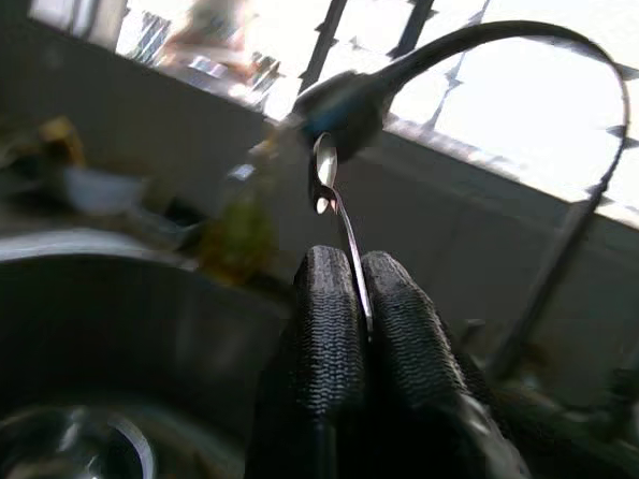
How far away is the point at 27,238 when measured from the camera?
45.0cm

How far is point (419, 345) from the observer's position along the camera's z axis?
66 millimetres

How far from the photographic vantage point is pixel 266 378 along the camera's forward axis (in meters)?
0.06

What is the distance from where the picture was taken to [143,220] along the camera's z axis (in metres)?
0.55

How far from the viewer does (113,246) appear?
19.45 inches

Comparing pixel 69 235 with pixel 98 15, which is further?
pixel 98 15

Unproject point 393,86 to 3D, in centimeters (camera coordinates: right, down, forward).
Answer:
(4.0, -8.3, 23.4)

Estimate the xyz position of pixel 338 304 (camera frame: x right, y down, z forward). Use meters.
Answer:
(0.003, 0.011, 0.073)

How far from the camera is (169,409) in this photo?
512 millimetres

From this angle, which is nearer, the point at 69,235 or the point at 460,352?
the point at 460,352

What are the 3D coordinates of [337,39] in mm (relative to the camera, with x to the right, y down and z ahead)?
(27, -294, 630)

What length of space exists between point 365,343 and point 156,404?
0.51 meters

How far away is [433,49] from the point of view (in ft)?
0.76

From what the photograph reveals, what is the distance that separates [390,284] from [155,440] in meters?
0.51

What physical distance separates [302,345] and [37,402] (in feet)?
1.66

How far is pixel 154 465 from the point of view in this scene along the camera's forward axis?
1.549 ft

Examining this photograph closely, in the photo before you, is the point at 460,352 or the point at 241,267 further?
the point at 241,267

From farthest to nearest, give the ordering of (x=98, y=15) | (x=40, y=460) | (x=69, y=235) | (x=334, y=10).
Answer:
(x=98, y=15), (x=334, y=10), (x=69, y=235), (x=40, y=460)

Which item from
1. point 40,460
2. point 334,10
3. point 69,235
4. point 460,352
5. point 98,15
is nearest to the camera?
point 460,352

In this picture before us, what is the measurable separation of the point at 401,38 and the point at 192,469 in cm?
60.4

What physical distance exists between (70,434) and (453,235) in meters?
0.46

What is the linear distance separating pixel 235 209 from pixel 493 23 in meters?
0.34

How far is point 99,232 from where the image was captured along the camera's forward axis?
1.687ft
